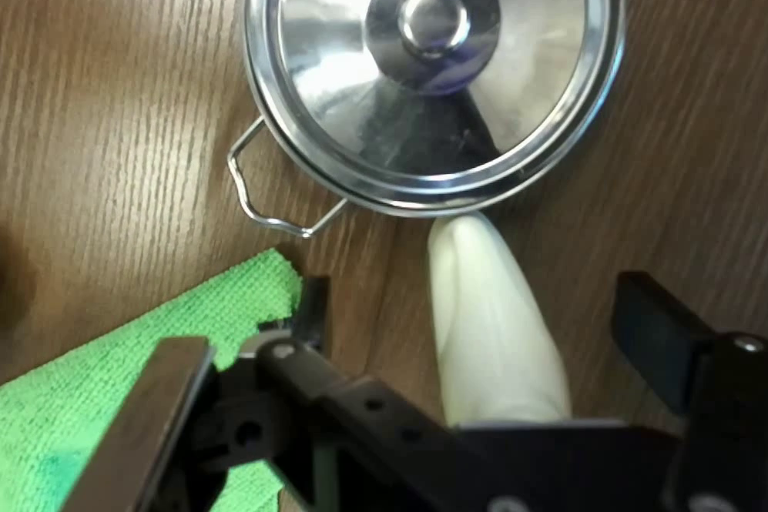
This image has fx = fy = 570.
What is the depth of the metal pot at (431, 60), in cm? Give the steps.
Physical size ≈ 9.4 cm
Opposite edges: (255, 97), (604, 97)
Size in the image = 604 - 255 = 349 px
Distance = focal length · physical size / size in the image = 570 · 9.4 / 349 = 15.4 cm
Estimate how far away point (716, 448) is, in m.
0.084
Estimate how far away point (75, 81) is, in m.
0.192
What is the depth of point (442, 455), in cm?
8.1
